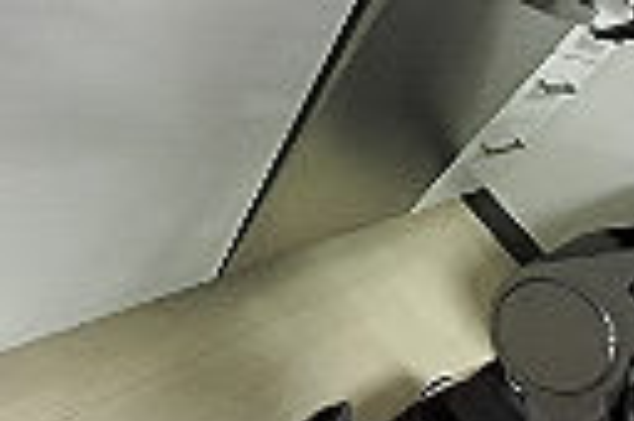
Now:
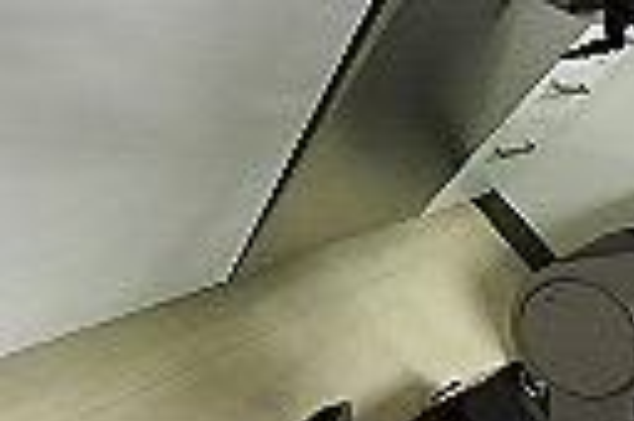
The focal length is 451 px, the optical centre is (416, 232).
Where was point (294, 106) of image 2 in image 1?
[278, 107]
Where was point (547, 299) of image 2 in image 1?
[522, 299]
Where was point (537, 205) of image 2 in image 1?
[525, 202]
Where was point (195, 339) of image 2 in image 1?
[183, 337]
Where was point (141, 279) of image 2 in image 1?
[127, 279]
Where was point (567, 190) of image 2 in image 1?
[554, 187]
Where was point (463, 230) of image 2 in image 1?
[452, 226]
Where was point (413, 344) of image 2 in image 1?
[402, 340]
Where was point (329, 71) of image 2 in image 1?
[314, 71]
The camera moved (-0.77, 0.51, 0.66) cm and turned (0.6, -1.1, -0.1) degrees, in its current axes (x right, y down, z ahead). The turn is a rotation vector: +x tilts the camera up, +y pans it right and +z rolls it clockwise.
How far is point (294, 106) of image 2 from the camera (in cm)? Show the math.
In image 1: (278, 107)
Lens distortion: small
Without the rotation = (278, 107) rotated by (-0.6, 1.1, 0.1) degrees = (288, 113)
Disparity in y = 113 - 106 = 7 px, too small to triangulate
Estimated depth ≈ 57.7 cm
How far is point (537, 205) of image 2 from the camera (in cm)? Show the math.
In image 1: (525, 202)
Lens distortion: small
Without the rotation = (525, 202) rotated by (-0.6, 1.1, 0.1) degrees = (534, 207)
Disparity in x = 534 - 537 = -3 px, too small to triangulate
Estimated depth ≈ 169.0 cm
